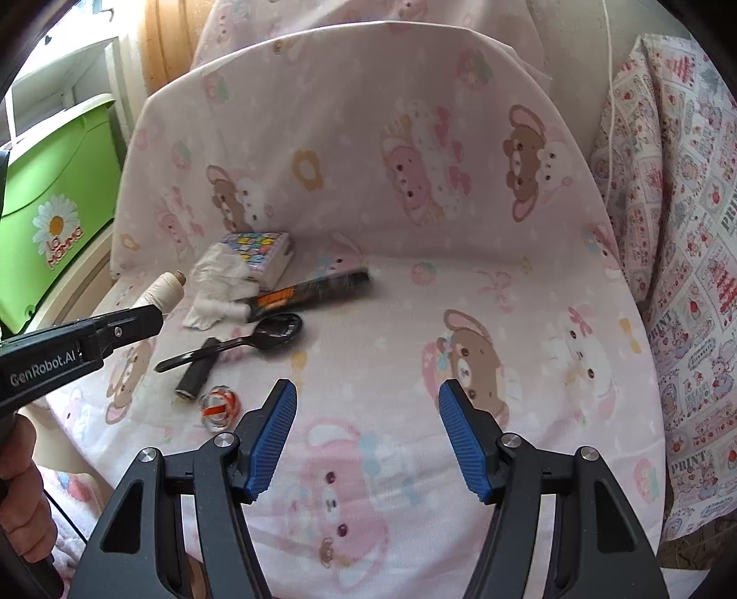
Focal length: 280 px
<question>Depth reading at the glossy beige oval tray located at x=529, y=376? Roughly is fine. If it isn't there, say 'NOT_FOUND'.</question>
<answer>NOT_FOUND</answer>
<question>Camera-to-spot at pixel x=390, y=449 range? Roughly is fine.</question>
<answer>136 millimeters</answer>
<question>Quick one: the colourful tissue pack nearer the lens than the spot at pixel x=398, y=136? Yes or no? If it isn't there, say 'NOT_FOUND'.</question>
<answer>no</answer>
